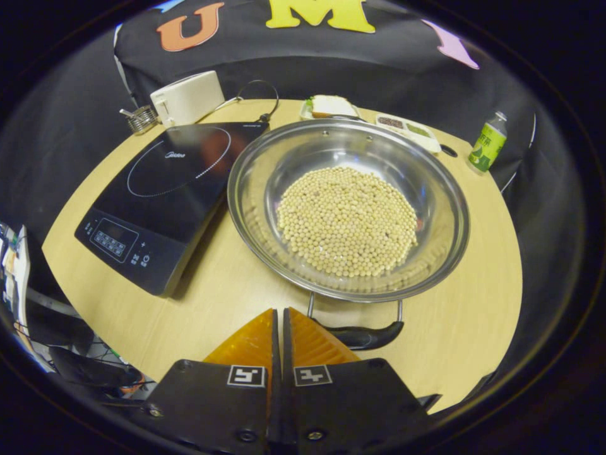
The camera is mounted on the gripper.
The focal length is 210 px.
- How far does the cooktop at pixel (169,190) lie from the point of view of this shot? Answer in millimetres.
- Seen from the camera, the cooktop at pixel (169,190) lies at a depth of 231 mm.
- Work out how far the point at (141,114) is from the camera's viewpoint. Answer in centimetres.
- The point at (141,114) lies at roughly 39.2 cm from the camera.
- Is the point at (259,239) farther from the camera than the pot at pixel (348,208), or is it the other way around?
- Between the point at (259,239) and the pot at pixel (348,208), the object deeper in the scene is the pot at pixel (348,208).
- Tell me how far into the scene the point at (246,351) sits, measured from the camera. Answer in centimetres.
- The point at (246,351) has a depth from the camera of 8.3 cm.
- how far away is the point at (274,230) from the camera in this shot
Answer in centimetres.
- From the viewpoint of this photo, the point at (274,230) is 24.1 cm away.
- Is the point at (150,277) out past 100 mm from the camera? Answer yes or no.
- Yes
